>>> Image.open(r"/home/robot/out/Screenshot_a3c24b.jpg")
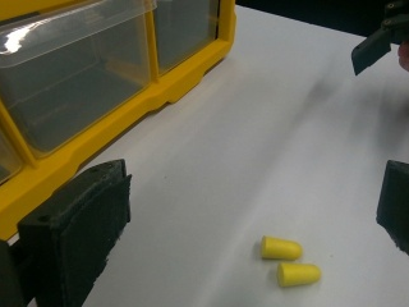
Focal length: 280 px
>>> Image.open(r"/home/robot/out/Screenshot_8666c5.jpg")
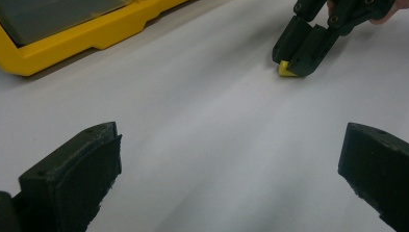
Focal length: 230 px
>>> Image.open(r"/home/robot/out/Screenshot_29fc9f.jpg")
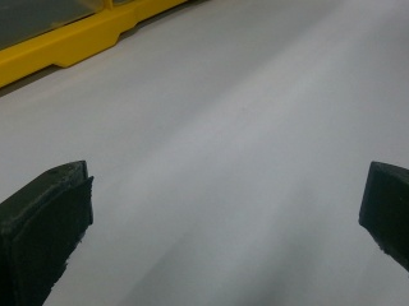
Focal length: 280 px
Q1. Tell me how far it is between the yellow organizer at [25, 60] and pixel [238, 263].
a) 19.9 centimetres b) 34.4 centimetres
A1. a) 19.9 centimetres

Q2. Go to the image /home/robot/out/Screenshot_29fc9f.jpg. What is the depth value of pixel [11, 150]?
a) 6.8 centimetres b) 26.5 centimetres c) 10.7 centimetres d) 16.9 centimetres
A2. d) 16.9 centimetres

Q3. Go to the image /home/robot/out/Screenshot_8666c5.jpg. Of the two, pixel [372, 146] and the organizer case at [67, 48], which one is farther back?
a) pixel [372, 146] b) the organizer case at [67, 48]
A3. b) the organizer case at [67, 48]

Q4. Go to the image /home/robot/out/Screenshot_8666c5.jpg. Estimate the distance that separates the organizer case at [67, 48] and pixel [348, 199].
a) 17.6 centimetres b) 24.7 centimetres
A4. b) 24.7 centimetres

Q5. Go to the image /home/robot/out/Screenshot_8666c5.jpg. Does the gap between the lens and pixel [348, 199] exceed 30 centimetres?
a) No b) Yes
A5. a) No

